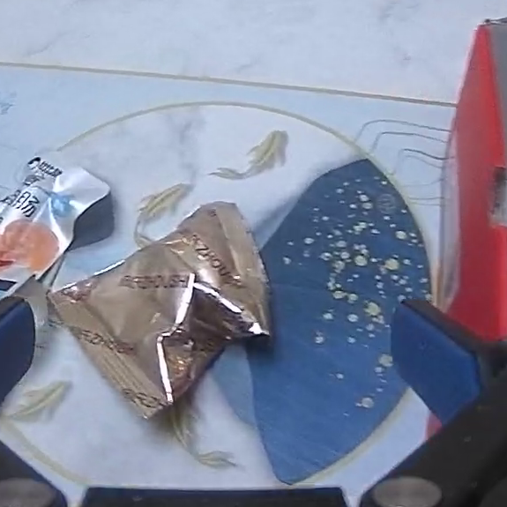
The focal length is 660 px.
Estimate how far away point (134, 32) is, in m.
0.489
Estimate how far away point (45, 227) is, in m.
0.360
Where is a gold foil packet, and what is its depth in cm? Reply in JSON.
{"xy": [174, 293], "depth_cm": 30.0}
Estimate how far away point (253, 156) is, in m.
0.401
